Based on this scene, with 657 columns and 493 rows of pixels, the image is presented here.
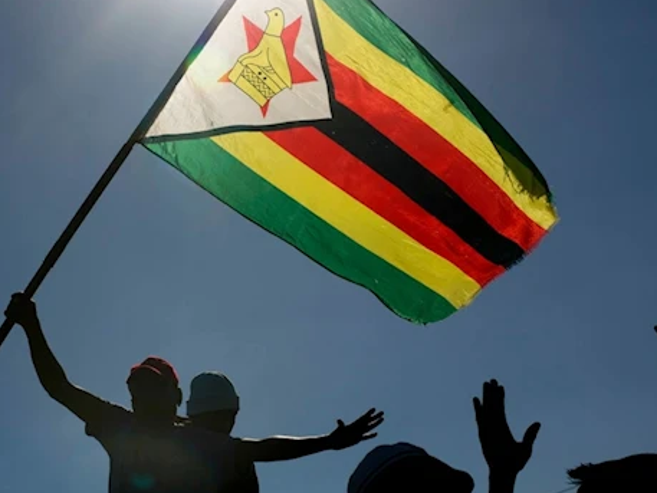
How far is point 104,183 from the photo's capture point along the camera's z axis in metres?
4.94

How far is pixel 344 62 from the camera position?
630 cm

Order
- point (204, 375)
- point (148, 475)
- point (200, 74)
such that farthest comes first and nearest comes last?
point (200, 74)
point (204, 375)
point (148, 475)

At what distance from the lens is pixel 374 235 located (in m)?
6.46

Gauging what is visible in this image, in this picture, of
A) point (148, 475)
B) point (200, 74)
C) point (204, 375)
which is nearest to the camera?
point (148, 475)

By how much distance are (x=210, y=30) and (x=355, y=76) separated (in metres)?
1.26

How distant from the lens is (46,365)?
3.83 metres

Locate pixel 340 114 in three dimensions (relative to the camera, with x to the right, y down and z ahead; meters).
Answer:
(0.09, -1.05, 6.32)

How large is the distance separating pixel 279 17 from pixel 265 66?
1.40ft

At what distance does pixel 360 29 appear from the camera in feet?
20.9

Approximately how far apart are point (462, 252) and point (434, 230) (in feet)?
0.98

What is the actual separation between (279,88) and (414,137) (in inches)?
49.4

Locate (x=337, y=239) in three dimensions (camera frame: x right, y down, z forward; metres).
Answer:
(0.07, -0.06, 6.35)

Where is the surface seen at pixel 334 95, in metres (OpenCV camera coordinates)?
(0.05, -1.19, 6.27)

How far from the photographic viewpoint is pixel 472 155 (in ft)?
21.7

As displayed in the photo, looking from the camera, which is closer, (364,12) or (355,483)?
(355,483)

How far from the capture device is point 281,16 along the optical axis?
606 cm

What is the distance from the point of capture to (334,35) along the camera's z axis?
6252mm

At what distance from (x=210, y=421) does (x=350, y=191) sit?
2.62 meters

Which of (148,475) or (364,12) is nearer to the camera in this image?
(148,475)

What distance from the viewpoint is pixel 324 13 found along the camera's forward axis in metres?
6.24

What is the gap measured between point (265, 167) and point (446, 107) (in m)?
1.63

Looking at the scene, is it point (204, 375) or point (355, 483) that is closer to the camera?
point (355, 483)
